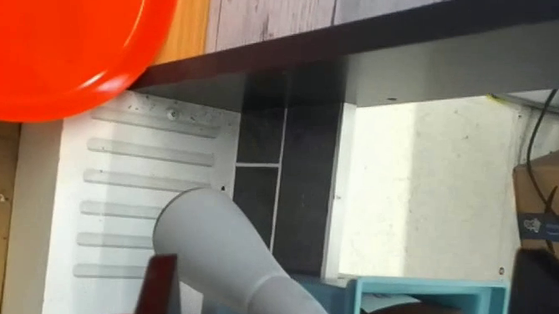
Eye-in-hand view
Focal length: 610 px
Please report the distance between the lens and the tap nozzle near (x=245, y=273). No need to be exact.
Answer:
I'd estimate 9 inches.
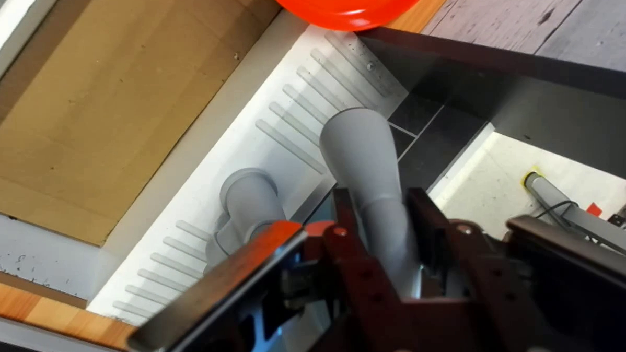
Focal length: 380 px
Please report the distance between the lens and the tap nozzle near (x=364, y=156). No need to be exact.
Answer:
I'd estimate 7 inches.
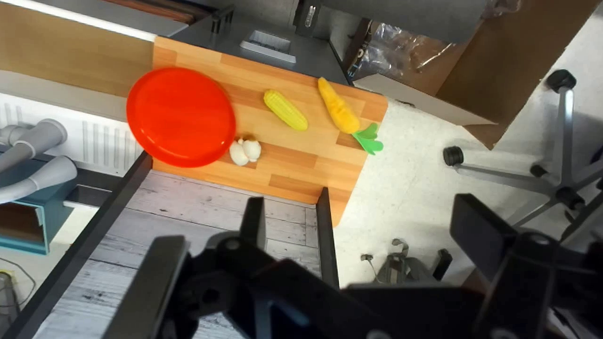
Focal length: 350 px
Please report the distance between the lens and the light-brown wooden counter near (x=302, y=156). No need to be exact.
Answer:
I'd estimate 25 inches.
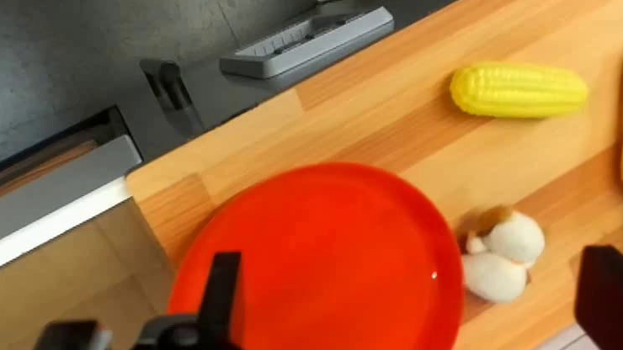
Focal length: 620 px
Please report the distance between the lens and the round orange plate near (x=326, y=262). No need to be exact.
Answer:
I'd estimate 14 inches.
